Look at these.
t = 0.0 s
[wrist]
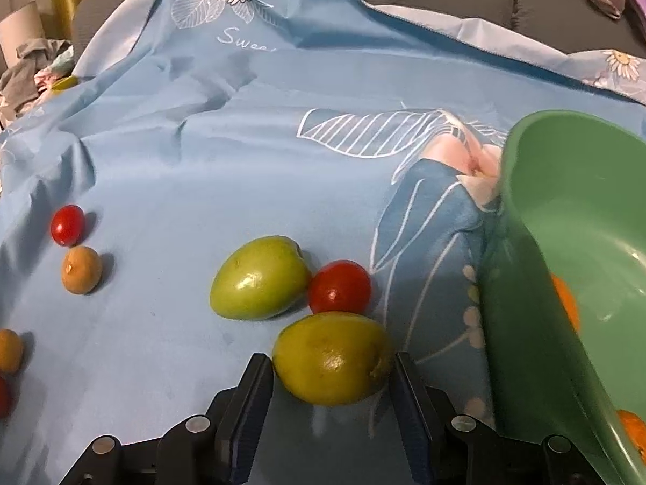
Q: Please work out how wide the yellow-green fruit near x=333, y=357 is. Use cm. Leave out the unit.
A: 4.1
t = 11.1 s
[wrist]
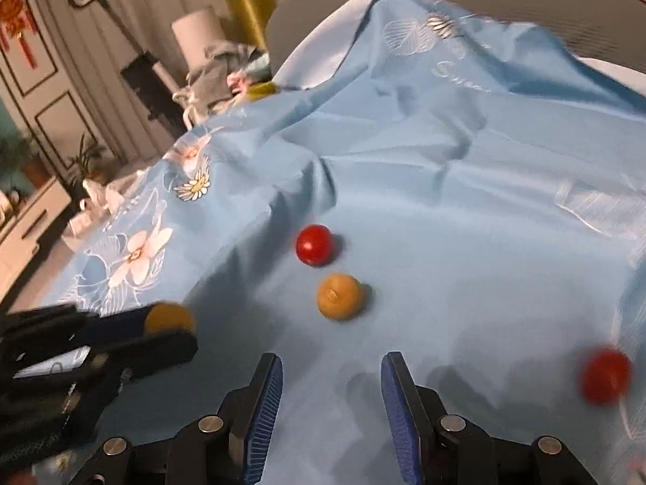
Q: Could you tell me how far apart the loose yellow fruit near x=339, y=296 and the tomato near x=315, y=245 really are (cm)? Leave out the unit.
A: 5.1
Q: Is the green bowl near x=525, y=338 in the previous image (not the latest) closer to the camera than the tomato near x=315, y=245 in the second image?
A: Yep.
